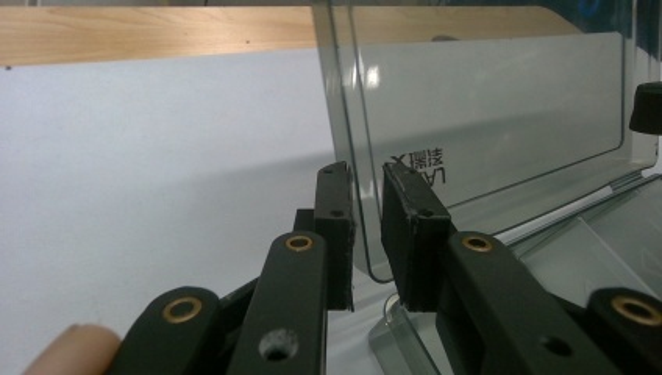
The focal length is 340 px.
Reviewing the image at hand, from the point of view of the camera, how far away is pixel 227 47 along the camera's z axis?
10.56 inches

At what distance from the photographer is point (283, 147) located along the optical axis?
0.189 m

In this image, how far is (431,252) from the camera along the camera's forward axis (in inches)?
3.08

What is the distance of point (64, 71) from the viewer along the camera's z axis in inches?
7.45

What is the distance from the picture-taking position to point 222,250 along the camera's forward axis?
145 mm

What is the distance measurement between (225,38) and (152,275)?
8.33 inches

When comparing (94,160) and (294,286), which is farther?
(94,160)

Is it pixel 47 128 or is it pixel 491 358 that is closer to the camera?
pixel 491 358

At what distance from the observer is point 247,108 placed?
0.201 meters

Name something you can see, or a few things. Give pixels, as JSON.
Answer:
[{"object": "clear lid", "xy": [486, 110]}]

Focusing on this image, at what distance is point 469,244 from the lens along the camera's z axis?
7.4cm

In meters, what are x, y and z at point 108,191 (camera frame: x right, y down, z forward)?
(-0.100, 0.002, 0.151)

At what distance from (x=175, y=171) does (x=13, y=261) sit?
68 mm

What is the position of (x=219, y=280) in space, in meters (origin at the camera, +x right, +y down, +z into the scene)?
(-0.045, 0.038, 0.137)

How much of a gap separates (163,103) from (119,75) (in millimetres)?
34

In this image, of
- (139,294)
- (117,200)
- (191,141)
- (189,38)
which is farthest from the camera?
(189,38)

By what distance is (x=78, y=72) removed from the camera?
0.191 meters

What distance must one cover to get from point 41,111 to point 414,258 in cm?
19.6
